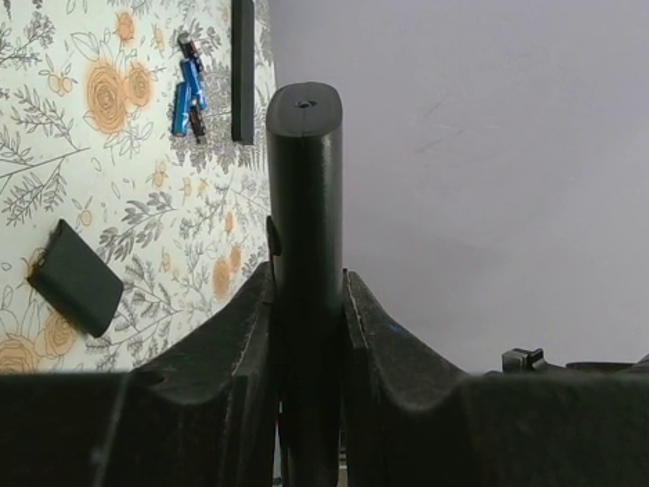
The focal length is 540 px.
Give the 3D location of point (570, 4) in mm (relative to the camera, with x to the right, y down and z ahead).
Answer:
(292, -283, 629)

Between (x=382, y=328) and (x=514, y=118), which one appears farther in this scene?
(x=514, y=118)

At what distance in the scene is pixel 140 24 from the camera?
36.5cm

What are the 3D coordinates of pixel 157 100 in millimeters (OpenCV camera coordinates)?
(-123, -105, 391)

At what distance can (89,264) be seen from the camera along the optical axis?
0.306 m

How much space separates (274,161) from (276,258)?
0.064 feet

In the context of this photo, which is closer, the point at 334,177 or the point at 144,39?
the point at 334,177

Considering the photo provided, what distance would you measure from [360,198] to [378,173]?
0.043 meters

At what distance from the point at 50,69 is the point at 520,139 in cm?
57.1

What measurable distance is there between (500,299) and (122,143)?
57.8 centimetres

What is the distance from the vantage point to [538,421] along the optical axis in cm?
3.3

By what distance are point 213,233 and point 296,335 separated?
39.6 centimetres

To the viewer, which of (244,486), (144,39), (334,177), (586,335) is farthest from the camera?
(586,335)

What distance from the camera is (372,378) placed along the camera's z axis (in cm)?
7.6

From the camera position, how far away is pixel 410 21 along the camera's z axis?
0.668m

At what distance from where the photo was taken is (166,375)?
0.076m

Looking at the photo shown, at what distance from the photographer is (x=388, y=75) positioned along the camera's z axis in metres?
0.692

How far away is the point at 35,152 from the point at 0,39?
5.6 centimetres

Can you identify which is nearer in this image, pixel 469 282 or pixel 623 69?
pixel 623 69

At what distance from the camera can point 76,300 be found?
292 mm

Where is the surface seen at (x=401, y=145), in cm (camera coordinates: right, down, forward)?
(10.3, -13.0, 71.7)

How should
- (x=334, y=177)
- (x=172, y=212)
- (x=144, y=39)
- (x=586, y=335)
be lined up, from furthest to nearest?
(x=586, y=335)
(x=172, y=212)
(x=144, y=39)
(x=334, y=177)

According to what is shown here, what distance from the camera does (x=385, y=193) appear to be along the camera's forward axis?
0.742 meters
